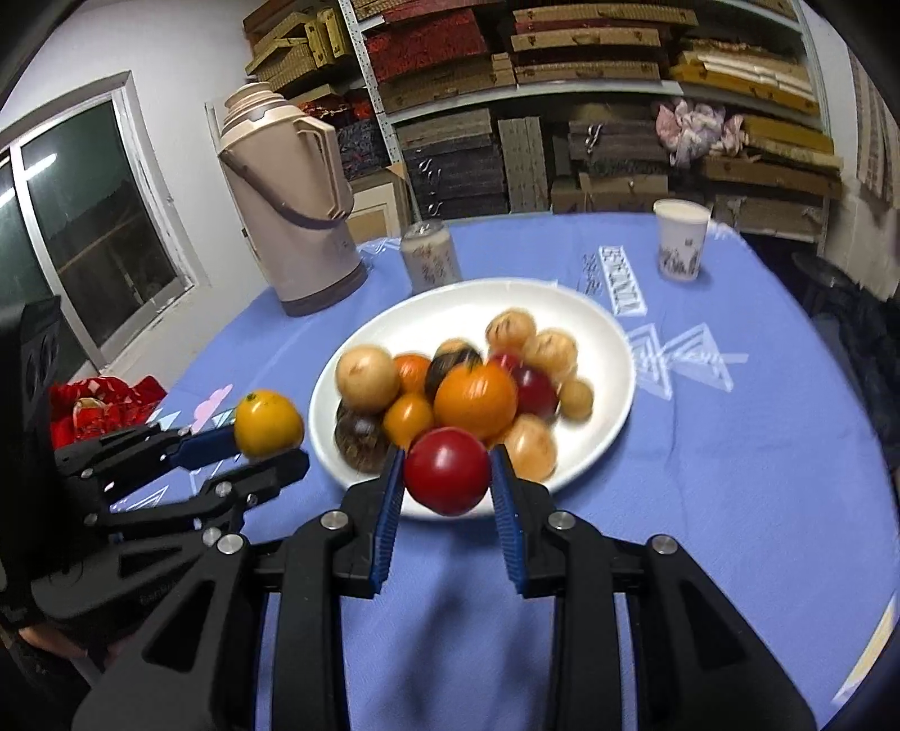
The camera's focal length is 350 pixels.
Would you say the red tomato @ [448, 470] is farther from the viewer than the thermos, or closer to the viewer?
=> closer
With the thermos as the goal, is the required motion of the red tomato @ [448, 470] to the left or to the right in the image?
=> left
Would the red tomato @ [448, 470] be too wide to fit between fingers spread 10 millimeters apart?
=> yes
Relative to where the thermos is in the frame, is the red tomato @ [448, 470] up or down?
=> down
